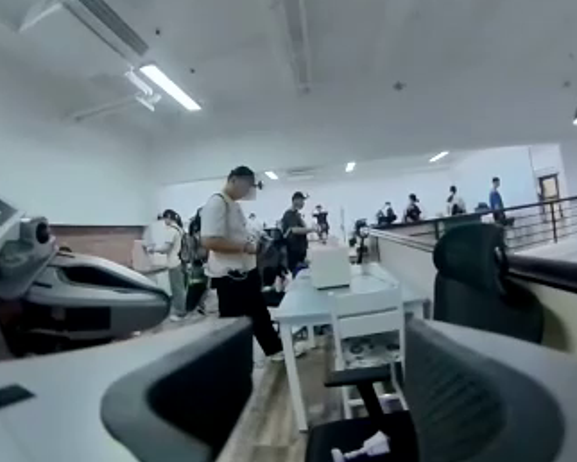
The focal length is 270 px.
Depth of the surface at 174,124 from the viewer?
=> In this image, the depth of the surface at 174,124 is roughly 452.9 centimeters.
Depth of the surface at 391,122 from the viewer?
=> In this image, the depth of the surface at 391,122 is roughly 394.6 centimeters.
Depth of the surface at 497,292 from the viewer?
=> In this image, the depth of the surface at 497,292 is roughly 49.7 centimeters.
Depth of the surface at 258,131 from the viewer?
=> In this image, the depth of the surface at 258,131 is roughly 431.9 centimeters.
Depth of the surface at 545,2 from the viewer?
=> In this image, the depth of the surface at 545,2 is roughly 167.8 centimeters.
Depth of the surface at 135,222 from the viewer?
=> In this image, the depth of the surface at 135,222 is roughly 427.4 centimeters.
